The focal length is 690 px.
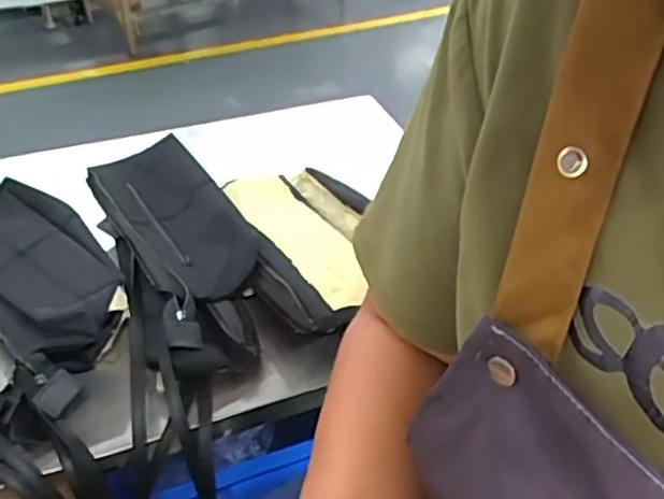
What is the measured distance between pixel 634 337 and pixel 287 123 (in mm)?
820

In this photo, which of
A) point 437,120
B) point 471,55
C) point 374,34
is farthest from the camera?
point 374,34

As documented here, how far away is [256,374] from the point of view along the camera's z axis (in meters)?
0.653

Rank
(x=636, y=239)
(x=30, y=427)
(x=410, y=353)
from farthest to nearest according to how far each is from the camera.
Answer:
(x=30, y=427), (x=410, y=353), (x=636, y=239)

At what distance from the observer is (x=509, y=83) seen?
0.251 meters

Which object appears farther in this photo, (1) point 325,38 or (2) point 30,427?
(1) point 325,38

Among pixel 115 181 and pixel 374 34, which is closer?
pixel 115 181

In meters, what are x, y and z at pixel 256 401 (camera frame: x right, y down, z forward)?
(-0.070, 0.140, 0.633)

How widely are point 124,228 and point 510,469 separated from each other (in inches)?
21.57

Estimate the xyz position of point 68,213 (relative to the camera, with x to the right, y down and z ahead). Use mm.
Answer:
(-275, -38, 716)

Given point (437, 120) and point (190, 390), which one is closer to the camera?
point (437, 120)

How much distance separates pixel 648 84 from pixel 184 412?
1.658 feet

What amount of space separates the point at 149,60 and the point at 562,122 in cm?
244.7

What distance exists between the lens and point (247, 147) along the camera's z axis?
0.982 metres

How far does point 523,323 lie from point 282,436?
55.3 centimetres

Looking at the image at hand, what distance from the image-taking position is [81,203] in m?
0.953

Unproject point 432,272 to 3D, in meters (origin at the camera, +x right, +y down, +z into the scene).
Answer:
(0.050, 0.012, 0.342)

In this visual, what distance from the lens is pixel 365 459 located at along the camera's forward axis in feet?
1.111

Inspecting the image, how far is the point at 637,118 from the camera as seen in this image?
227 millimetres

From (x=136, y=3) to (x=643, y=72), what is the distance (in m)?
2.733

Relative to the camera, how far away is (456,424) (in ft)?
0.885

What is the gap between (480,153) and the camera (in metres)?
0.265

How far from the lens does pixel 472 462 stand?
0.265 m
